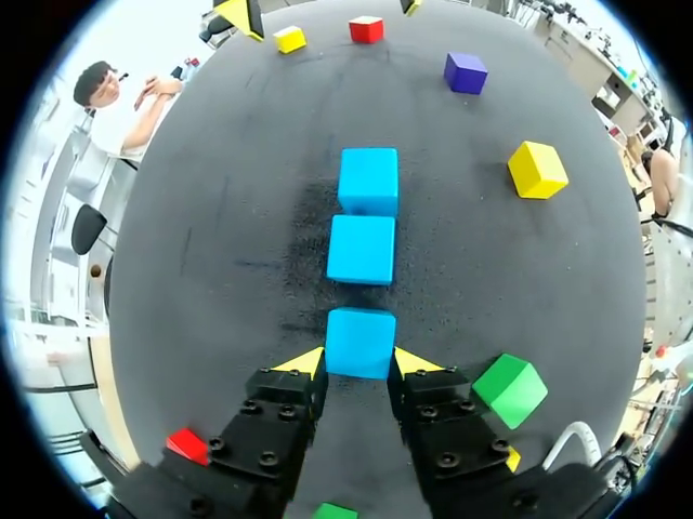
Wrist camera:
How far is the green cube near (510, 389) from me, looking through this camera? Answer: about 83 mm
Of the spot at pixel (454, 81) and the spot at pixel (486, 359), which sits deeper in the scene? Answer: the spot at pixel (454, 81)
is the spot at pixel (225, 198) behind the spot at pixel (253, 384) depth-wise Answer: yep
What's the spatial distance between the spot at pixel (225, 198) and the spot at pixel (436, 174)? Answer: about 157 mm
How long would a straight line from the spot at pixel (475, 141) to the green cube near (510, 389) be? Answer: about 167 mm
